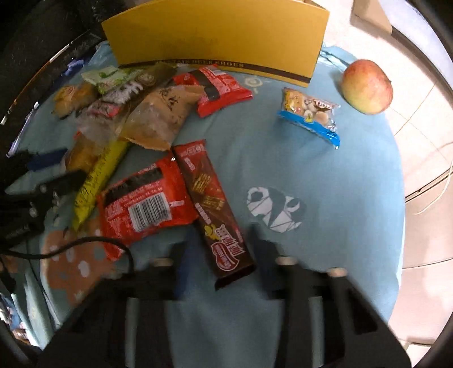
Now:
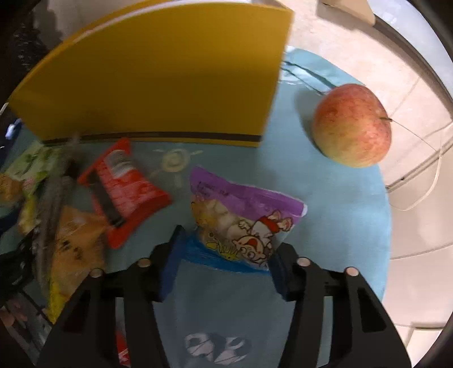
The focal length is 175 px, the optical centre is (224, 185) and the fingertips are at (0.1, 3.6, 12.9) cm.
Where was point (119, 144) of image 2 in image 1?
[213, 65]
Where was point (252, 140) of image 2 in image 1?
[304, 81]
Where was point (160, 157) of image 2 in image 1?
[242, 78]
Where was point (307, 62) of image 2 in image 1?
[340, 55]
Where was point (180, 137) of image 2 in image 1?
[257, 70]
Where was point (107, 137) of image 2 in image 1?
[196, 62]
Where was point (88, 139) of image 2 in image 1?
[176, 61]
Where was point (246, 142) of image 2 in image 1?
[299, 82]
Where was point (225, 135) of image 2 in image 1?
[287, 73]
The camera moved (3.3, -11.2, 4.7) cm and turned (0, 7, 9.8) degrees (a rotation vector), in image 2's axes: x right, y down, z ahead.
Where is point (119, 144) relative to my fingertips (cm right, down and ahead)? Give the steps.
Same point in image 1: (213, 65)
Lens distortion: too large to triangulate
Depth ≈ 13.8 cm
Right of the camera ≈ -9.7 cm
Down from the camera ≈ -3.8 cm
From the fingertips = (right, down, depth) - fingertips = (-9.7, -3.8, 13.8) - (0.1, 3.6, 12.9) = (-9.8, -7.4, 0.9) cm
Between the fingers? no
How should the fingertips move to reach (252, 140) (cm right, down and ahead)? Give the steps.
Same point in image 1: (304, 81)
Lens distortion: too large to triangulate
Depth ≈ 14.3 cm
Right of the camera ≈ 2.4 cm
Down from the camera ≈ -3.8 cm
From the fingertips = (right, down, depth) - fingertips = (2.4, -3.8, 14.3) - (0.1, 3.6, 12.9) = (2.3, -7.4, 1.4) cm
Between the fingers? no
